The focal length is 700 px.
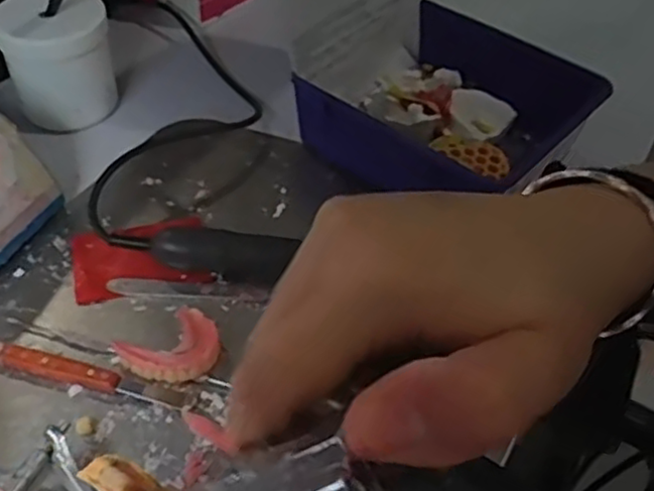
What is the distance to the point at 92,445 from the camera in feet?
1.19

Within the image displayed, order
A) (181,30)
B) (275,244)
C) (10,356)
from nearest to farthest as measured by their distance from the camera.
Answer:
1. (10,356)
2. (275,244)
3. (181,30)

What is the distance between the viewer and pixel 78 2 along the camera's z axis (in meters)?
0.51

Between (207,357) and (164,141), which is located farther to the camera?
(164,141)

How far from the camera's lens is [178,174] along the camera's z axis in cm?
50.0

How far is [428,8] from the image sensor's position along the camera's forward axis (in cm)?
55.3

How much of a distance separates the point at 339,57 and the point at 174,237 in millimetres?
188

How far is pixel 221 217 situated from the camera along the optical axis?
473 millimetres

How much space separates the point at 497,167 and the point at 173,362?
25.5 centimetres

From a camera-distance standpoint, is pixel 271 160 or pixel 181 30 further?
pixel 181 30

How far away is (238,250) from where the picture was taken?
0.44 meters

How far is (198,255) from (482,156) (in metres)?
0.21

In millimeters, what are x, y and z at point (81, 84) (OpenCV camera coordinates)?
(-178, -116, 500)

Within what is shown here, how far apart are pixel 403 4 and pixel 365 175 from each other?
0.15m

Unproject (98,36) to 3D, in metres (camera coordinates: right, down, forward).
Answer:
(-0.163, -0.149, 0.494)

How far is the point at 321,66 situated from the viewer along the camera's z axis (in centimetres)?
51.0

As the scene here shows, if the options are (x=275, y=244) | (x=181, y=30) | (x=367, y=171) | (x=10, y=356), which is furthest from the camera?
(x=181, y=30)

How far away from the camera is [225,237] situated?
0.44 meters

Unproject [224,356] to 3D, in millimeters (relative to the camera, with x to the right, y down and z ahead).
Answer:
(-60, 64, 405)

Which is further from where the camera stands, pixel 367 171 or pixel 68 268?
pixel 367 171

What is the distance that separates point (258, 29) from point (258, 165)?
16.0cm

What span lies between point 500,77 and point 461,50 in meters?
0.04

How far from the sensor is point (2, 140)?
42.4cm
